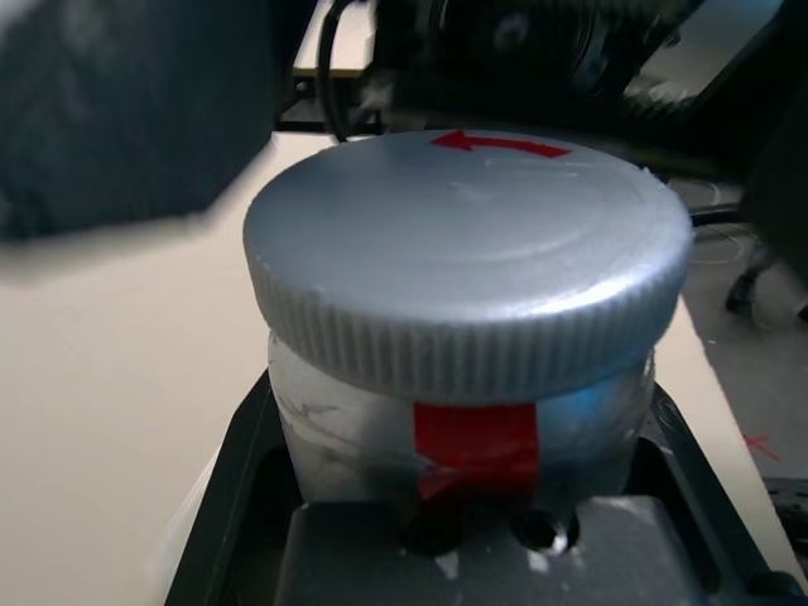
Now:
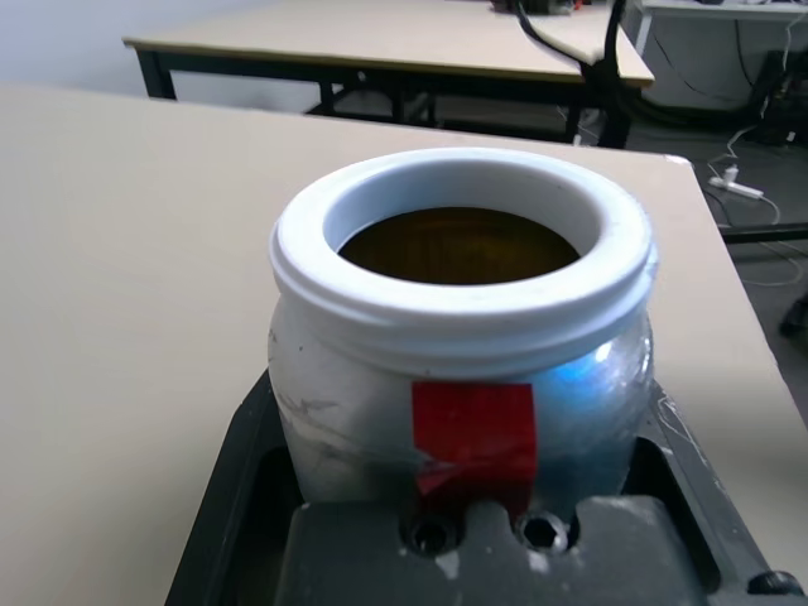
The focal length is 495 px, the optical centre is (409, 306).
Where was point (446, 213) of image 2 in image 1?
moved
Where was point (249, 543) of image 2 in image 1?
on the gripper
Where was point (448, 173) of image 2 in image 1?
moved
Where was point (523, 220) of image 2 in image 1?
moved
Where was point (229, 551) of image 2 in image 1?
on the gripper
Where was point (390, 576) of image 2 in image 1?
on the gripper
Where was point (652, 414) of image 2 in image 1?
on the gripper
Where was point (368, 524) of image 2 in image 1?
on the gripper
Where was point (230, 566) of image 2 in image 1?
on the gripper
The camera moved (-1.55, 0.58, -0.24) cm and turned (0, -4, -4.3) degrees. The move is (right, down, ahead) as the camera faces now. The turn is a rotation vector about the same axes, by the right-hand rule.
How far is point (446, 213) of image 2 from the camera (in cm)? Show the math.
Same point in image 1: it moved, so can't triangulate
Estimated depth ≈ 9.6 cm
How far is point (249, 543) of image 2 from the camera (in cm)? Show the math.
Same point in image 1: it moves with the camera, so can't triangulate
Estimated depth ≈ 7.0 cm
